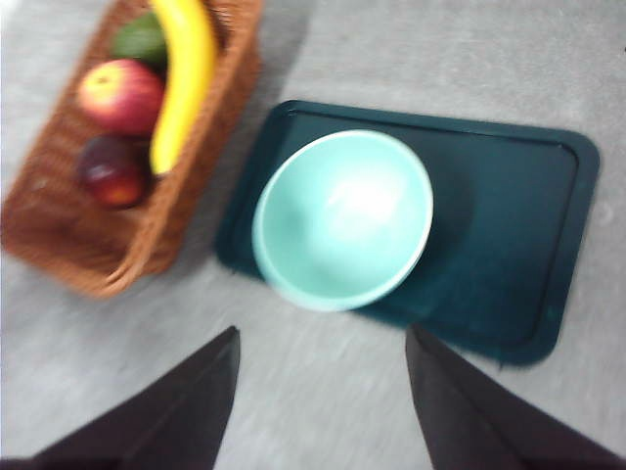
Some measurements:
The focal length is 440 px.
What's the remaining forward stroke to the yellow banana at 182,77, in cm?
29.8 cm.
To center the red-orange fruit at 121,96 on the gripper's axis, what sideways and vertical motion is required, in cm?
Left 17.5 cm / up 4.4 cm.
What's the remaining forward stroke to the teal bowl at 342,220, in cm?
22.0 cm.
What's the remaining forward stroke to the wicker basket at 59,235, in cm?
29.8 cm.
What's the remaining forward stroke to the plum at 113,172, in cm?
26.8 cm.
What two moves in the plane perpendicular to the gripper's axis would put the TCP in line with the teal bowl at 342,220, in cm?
Right 1.7 cm / down 4.3 cm.
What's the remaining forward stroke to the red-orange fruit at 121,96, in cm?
30.3 cm.
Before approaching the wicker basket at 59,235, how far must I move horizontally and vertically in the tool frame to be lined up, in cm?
Left 25.5 cm / down 8.6 cm.
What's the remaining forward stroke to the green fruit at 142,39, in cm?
34.1 cm.
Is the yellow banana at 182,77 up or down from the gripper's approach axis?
Up.
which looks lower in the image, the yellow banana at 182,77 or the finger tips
The finger tips.
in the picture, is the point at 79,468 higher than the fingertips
No.
